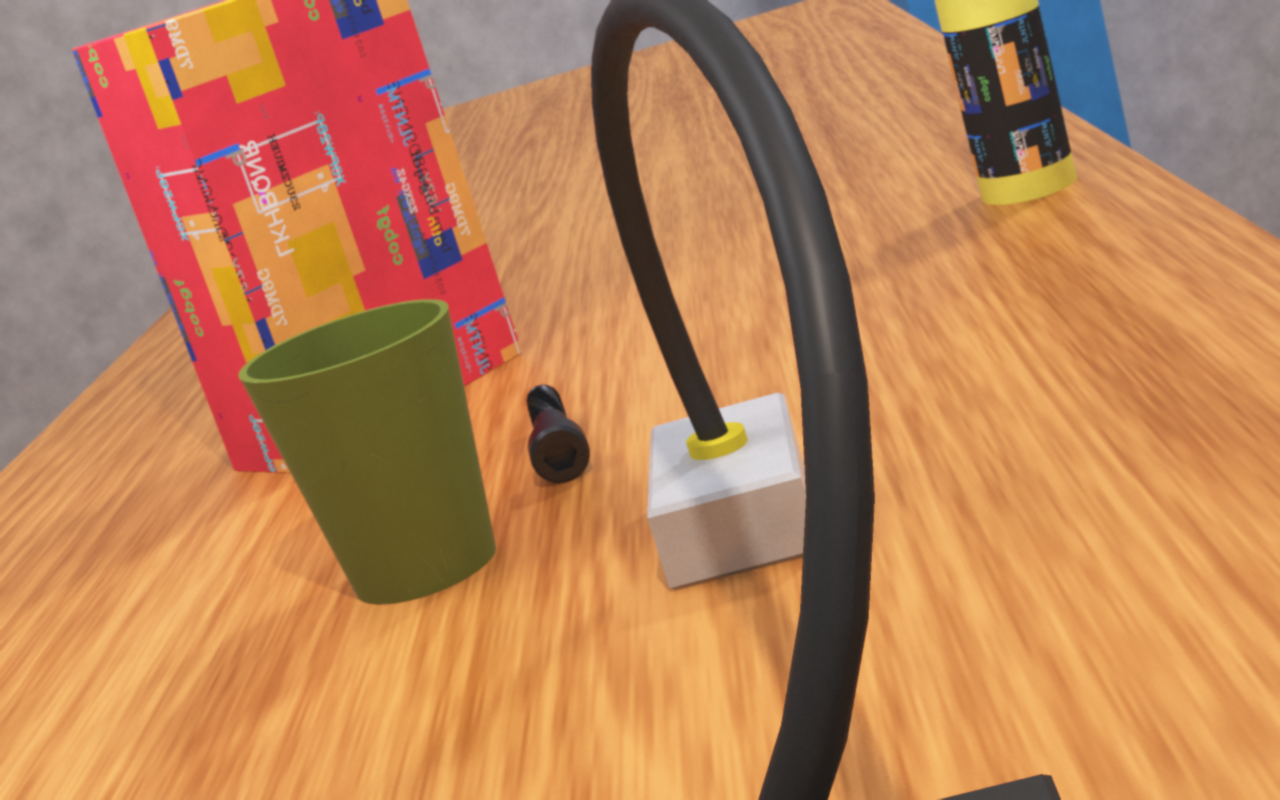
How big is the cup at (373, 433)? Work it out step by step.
Actual span ≈ 11.6 cm
Opposite edges: (336, 320), (428, 595)
Span in pixels = √((428 - 336)² + (595 - 320)²) = 290 px
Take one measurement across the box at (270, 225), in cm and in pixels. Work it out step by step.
Actual span ≈ 16.3 cm
Opposite edges: (157, 269), (457, 154)
Span in pixels = √((457 - 157)² + (269 - 154)²) = 321 px
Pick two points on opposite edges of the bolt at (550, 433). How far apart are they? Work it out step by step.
Actual span ≈ 2.2 cm
Opposite edges: (530, 434), (583, 432)
Span in pixels = √((583 - 530)² + (434 - 432)²) = 53 px
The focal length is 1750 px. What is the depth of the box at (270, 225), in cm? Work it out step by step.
Distance from the camera = focal length × actual span / span in pixels = 1750 × 16.3 / 321 = 88.9 cm
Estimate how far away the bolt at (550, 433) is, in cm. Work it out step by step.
Distance from the camera = focal length × actual span / span in pixels = 1750 × 2.2 / 53 = 72.6 cm
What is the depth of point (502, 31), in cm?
321.5
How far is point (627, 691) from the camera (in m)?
0.522
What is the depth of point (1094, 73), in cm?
297.5
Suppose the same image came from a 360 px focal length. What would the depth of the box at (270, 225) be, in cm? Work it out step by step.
Distance from the camera = focal length × actual span / span in pixels = 360 × 16.3 / 321 = 18.3 cm
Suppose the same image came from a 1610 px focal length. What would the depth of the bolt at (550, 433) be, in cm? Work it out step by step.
Distance from the camera = focal length × actual span / span in pixels = 1610 × 2.2 / 53 = 66.8 cm
